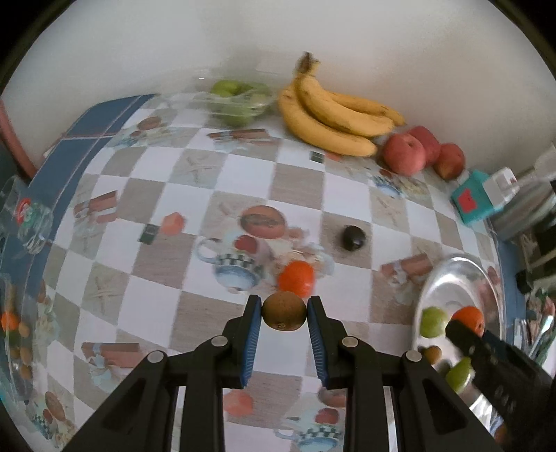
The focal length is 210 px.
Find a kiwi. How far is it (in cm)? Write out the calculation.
Position in the image: (284, 311)
Edge pixels: (284, 291), (284, 330)
Apparent span = 330 - 291 = 39 px
Actual span ≈ 2.2 cm
Depth = focal length * actual span / apparent span = 210 * 2.2 / 39 = 11.8 cm
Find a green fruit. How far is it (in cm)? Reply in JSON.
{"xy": [435, 319], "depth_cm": 18.2}
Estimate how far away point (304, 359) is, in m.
0.185
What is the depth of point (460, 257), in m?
0.221
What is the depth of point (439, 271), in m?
0.209
